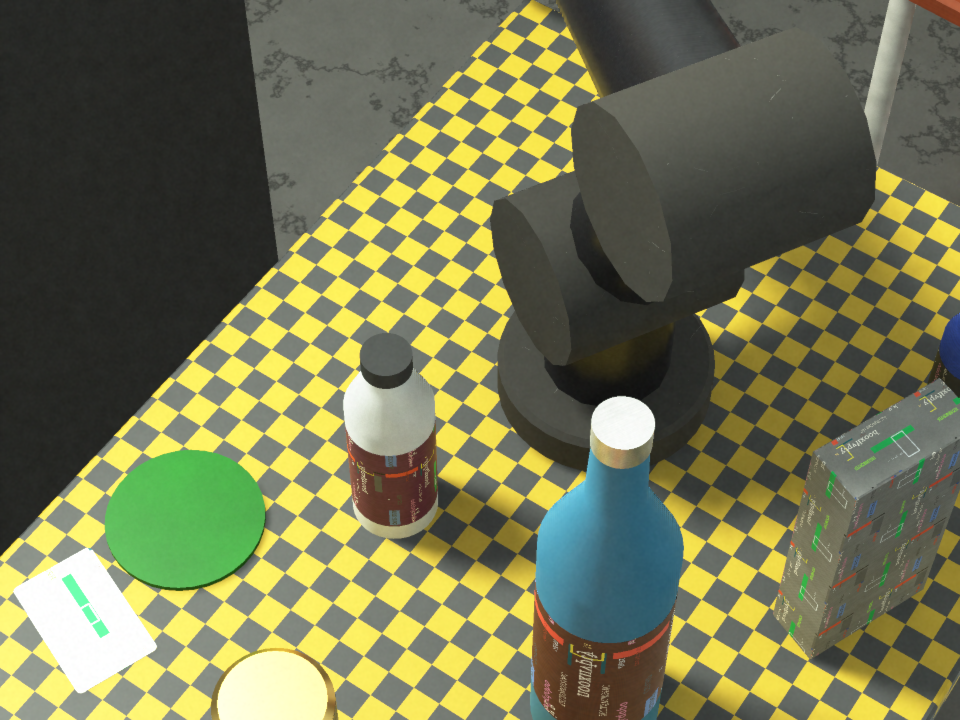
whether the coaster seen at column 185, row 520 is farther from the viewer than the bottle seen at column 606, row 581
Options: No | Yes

Yes

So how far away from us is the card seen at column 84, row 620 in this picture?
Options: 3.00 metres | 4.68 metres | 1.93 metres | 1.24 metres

1.24 metres

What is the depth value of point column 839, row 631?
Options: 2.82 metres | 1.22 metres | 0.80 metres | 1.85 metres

1.22 metres

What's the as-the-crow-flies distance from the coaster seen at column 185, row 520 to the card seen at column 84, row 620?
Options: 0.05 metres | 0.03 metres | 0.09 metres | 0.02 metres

0.09 metres

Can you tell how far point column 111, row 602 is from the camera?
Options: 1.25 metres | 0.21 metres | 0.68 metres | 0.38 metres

1.25 metres

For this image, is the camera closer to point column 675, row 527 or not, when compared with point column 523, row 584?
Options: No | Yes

Yes

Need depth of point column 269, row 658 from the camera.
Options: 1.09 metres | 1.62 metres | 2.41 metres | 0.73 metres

1.09 metres

